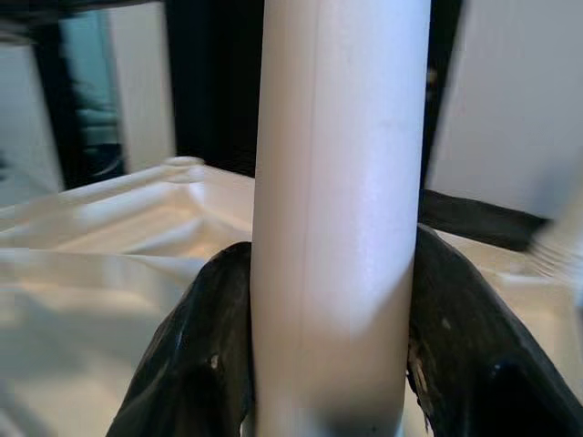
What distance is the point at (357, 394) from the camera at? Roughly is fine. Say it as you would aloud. seven centimetres
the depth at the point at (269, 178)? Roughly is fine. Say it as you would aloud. seven centimetres
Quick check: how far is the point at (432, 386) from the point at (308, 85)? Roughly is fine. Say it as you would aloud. six centimetres
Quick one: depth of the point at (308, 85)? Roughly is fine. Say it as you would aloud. seven centimetres
